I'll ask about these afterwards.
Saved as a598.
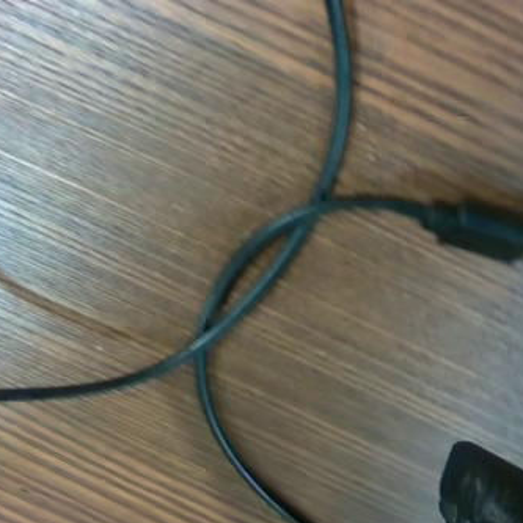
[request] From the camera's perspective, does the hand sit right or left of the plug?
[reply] left
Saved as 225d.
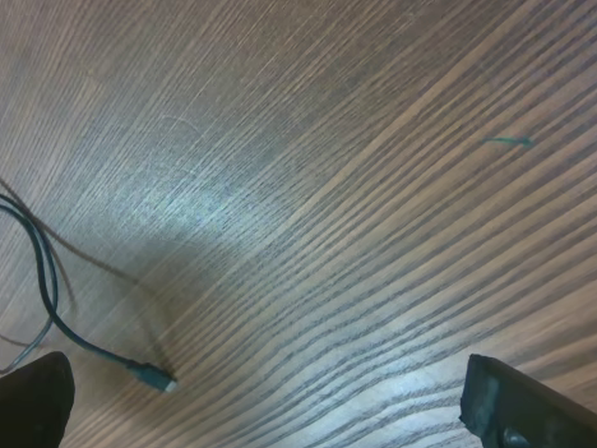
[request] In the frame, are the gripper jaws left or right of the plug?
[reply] right
